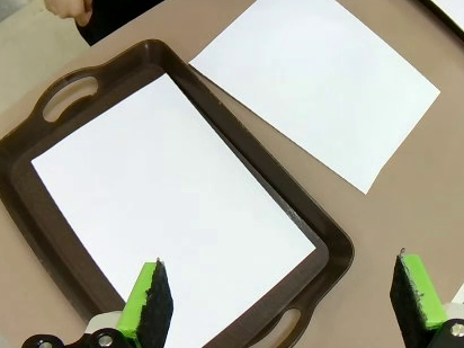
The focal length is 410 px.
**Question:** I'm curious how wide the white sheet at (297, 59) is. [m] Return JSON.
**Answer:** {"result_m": 0.30}

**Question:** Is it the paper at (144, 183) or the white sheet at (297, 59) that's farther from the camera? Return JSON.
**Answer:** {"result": "white sheet"}

